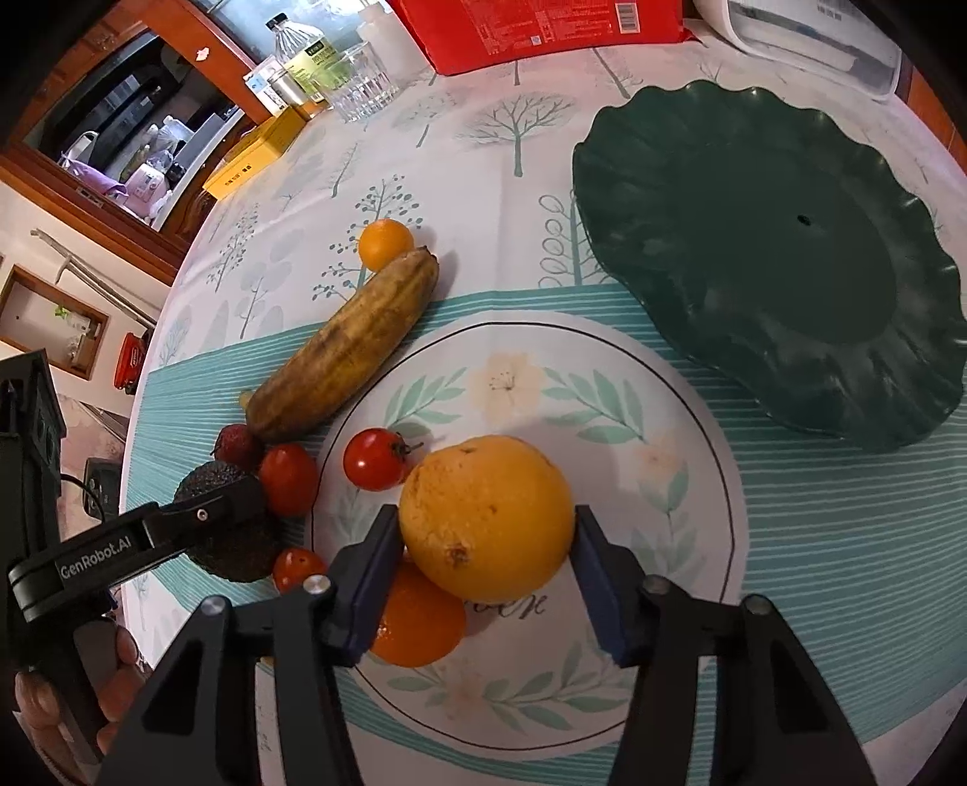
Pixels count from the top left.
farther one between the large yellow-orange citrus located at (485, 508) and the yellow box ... The yellow box
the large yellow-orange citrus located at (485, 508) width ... 5 cm
